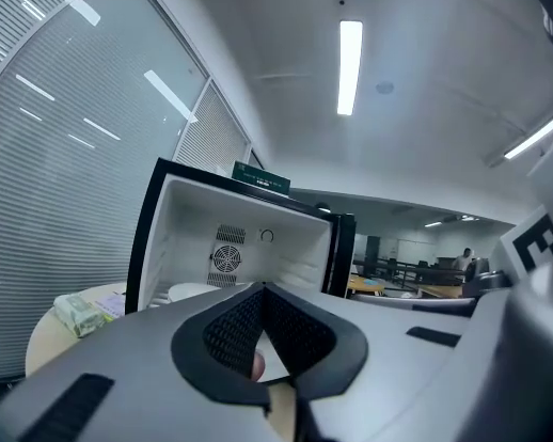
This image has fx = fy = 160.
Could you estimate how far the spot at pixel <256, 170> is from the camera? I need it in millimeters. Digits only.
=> 381
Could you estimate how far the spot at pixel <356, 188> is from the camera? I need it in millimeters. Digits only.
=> 2619
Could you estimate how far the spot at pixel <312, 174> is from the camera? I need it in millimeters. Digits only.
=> 2808
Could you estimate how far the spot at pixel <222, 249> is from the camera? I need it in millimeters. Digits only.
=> 456
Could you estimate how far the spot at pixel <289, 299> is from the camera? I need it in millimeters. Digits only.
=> 89
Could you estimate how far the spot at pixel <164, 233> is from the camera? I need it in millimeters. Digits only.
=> 292
